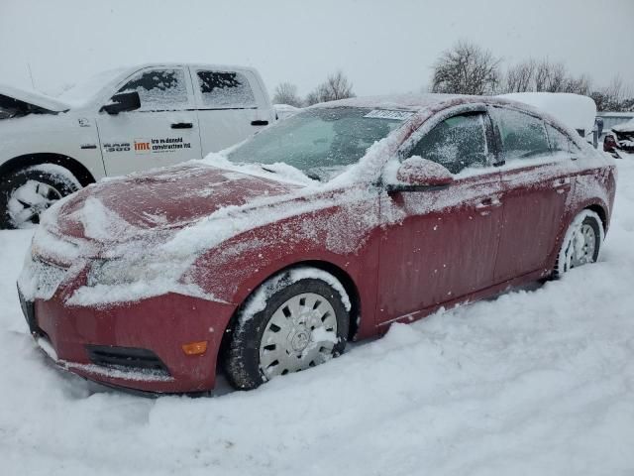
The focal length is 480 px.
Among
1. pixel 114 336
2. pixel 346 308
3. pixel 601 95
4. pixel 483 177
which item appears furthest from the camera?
pixel 601 95

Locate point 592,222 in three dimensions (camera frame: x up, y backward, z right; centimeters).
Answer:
(13, -410, 235)

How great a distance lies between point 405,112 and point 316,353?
63.3 inches

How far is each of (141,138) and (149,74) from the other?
0.79 metres

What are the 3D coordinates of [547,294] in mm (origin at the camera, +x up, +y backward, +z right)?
(-417, -3596, 1717)

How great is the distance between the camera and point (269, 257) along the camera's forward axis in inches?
89.8

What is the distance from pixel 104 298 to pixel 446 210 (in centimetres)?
196

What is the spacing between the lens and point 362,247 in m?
2.62

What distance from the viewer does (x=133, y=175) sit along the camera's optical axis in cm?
322

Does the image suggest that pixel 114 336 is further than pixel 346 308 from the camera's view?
No

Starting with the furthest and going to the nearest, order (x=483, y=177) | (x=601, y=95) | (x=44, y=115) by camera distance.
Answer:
(x=601, y=95), (x=44, y=115), (x=483, y=177)

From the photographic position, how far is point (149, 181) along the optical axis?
298 cm

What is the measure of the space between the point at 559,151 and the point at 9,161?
5.03 metres

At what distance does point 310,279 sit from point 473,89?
40239 millimetres

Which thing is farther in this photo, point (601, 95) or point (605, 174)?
point (601, 95)

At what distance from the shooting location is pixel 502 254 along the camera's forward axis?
3365 millimetres

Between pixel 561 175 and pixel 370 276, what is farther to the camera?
pixel 561 175

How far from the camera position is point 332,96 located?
61.3 metres

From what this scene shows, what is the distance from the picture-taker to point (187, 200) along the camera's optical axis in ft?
8.27

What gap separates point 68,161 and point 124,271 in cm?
366

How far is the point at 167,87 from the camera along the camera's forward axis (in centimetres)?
582

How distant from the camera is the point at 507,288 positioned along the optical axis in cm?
356

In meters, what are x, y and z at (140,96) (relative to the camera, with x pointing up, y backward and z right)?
(1.63, -5.57, -2.04)
